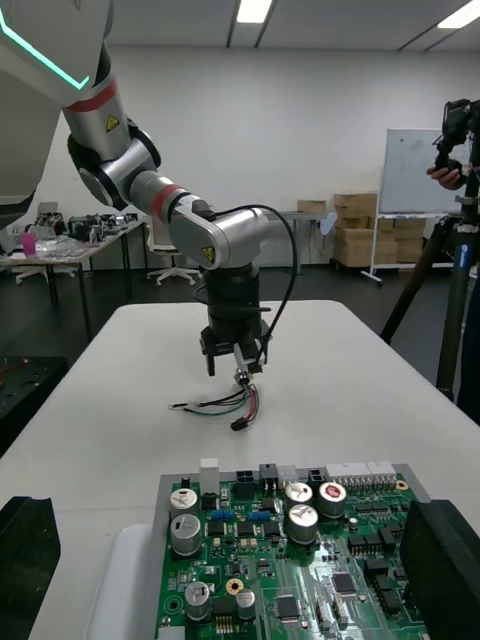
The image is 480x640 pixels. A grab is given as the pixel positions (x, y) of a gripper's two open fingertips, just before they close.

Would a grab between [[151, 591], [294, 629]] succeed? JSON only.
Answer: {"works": true}

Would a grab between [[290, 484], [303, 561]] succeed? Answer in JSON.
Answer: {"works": true}

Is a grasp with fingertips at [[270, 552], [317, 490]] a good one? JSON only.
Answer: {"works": false, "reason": "blocked"}

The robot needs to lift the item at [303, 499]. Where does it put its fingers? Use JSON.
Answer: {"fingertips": [[285, 481], [315, 565]]}

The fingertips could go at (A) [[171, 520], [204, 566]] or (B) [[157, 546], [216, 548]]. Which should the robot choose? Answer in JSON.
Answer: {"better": "B", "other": "blocked"}

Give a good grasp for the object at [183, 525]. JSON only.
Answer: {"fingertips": [[153, 546], [219, 537]]}

